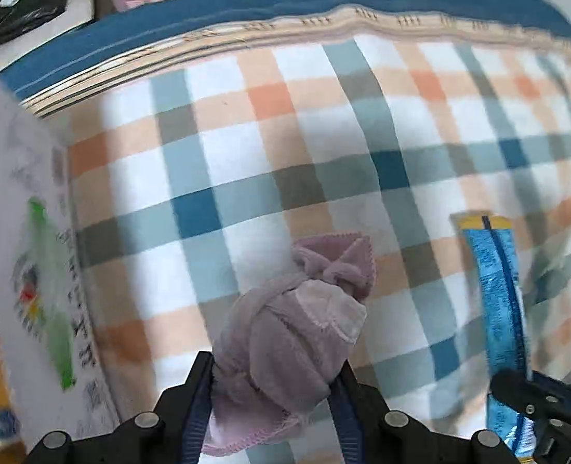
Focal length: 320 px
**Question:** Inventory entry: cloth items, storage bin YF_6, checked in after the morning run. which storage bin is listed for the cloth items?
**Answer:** Bin YF_6

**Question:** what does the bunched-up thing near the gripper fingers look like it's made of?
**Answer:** It looks like soft, fuzzy fabric.

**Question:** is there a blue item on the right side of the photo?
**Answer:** Yes, there is.

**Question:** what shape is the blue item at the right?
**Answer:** It's long and narrow, like a thin strip.

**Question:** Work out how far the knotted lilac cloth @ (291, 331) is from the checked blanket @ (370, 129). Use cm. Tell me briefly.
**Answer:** The distance of the knotted lilac cloth @ (291, 331) from the checked blanket @ (370, 129) is about 17.8 centimetres.

